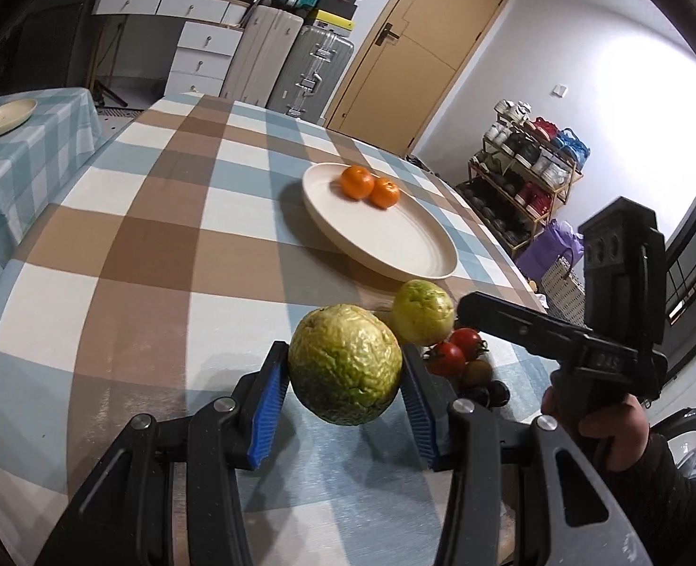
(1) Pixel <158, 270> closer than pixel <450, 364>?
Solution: yep
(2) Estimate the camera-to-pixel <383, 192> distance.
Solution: 44.0cm
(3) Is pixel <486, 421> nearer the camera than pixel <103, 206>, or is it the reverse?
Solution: pixel <486, 421>
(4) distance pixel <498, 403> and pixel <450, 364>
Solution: 7.7cm
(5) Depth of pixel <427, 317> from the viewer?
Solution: 24.9cm
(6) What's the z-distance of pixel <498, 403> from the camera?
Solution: 25.0cm
